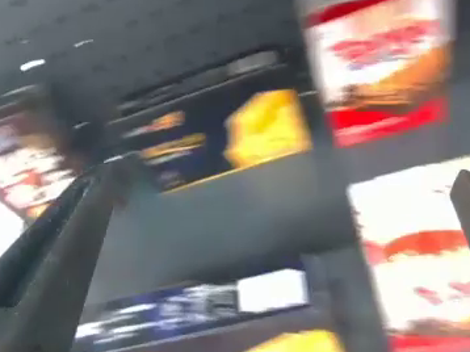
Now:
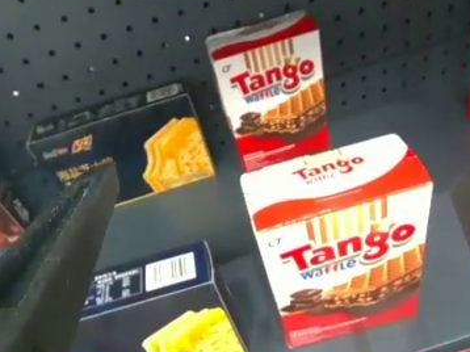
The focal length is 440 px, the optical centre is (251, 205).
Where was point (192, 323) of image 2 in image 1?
[291, 342]
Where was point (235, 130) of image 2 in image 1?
[332, 103]
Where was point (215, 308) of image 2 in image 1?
[319, 329]
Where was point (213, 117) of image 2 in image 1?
[311, 86]
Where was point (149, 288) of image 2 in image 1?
[248, 307]
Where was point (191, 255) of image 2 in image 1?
[291, 273]
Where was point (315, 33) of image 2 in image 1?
out of view
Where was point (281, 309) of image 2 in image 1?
[392, 330]
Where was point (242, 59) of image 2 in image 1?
[343, 23]
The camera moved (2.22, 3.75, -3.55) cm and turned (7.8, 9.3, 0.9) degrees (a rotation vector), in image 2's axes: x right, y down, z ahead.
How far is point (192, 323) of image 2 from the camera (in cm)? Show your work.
In image 1: (291, 342)
Lens distortion: small
With the camera's turn undone = (291, 342) rotated by (-7.8, -9.3, -0.9) degrees = (222, 411)
Disparity in y = 411 - 323 = 88 px
Pixels from centre = 411 - 205 = 206 px
Depth = (focal length * move down - pixels from centre * move ahead) / disparity = (440 * 3.75 - 206 * (-3.55)) / 88 = (1650 - (-731.3)) / 88 = 2381.3 / 88 = 27.1 cm
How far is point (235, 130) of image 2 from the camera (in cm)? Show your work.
In image 1: (332, 103)
Lens distortion: small
With the camera's turn undone = (332, 103) rotated by (-7.8, -9.3, -0.9) degrees = (258, 165)
Disparity in y = 165 - 130 = 35 px
Pixels from centre = 165 - 205 = -40 px
Depth = (focal length * move down - pixels from centre * move ahead) / disparity = (440 * 3.75 - (-40) * (-3.55)) / 35 = (1650 - 142) / 35 = 1508 / 35 = 43.1 cm
